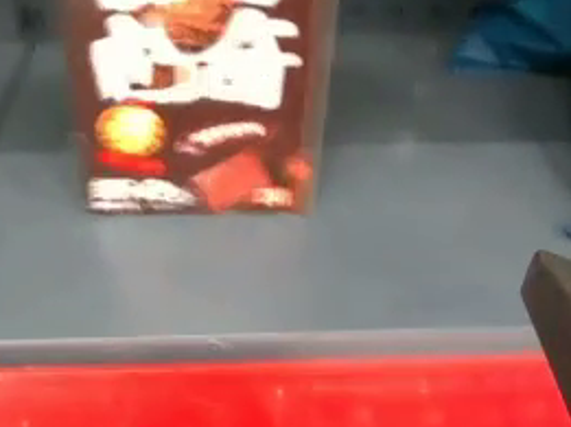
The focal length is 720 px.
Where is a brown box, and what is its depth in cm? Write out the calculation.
Pixel: (197, 51)
Edges: (68, 56), (329, 56)
Span in the image = 329 - 68 = 261 px
True span ≈ 9.0 cm
Distance = focal length * true span / span in the image = 720 * 9.0 / 261 = 24.8 cm
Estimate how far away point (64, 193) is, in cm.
29.7
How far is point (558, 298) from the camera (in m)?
0.113
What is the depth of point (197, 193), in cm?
27.7
